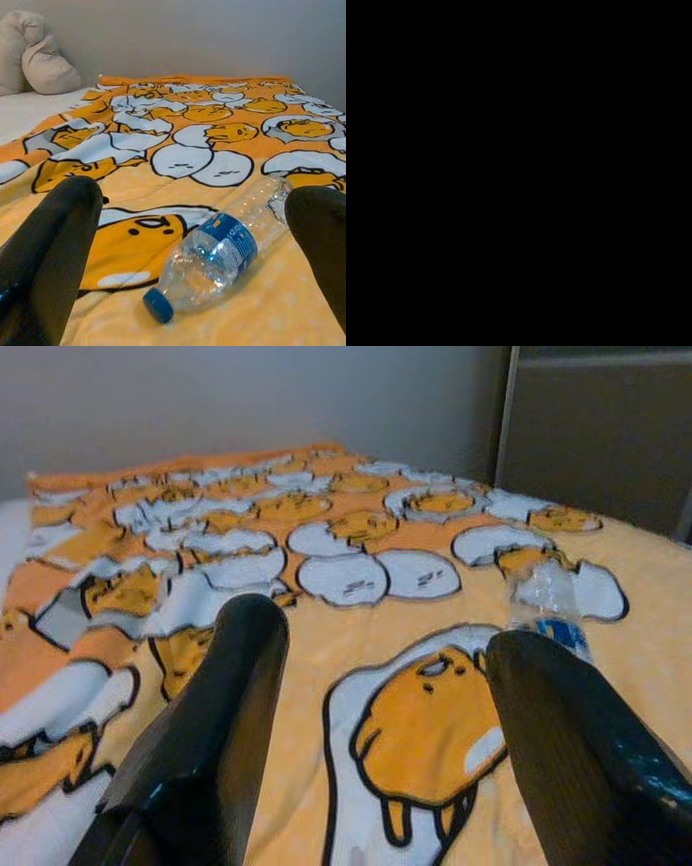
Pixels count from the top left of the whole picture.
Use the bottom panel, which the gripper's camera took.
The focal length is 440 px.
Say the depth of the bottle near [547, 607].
17.7 inches

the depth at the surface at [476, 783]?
10.9 inches

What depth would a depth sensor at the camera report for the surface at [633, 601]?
17.8 inches

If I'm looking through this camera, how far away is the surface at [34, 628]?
18.1 inches

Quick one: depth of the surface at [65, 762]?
11.5 inches

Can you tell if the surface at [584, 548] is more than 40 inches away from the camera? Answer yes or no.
no

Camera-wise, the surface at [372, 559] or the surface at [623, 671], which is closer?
the surface at [623, 671]

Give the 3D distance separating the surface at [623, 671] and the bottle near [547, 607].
4.1 inches

